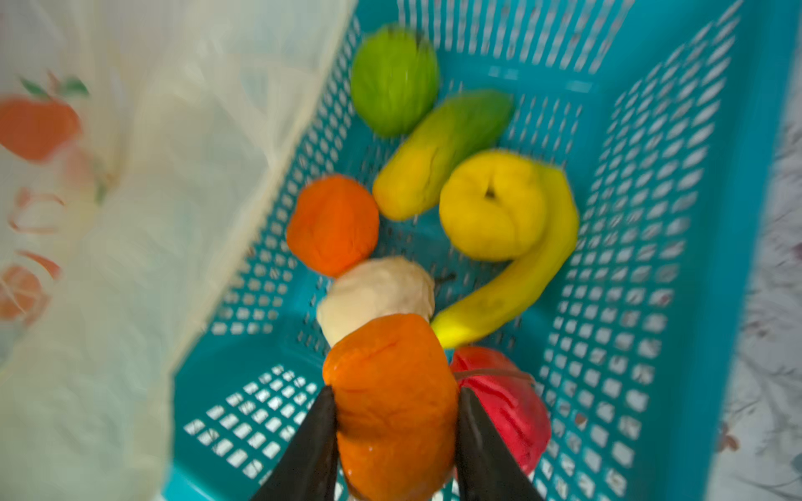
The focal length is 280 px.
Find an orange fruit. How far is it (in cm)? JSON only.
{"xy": [391, 368], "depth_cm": 8.2}
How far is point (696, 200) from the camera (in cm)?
12.1
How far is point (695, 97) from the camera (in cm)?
14.0
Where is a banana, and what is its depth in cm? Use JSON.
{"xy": [521, 277], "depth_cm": 18.5}
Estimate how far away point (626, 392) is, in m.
0.125
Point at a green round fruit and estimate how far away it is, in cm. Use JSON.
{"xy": [393, 80], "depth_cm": 19.3}
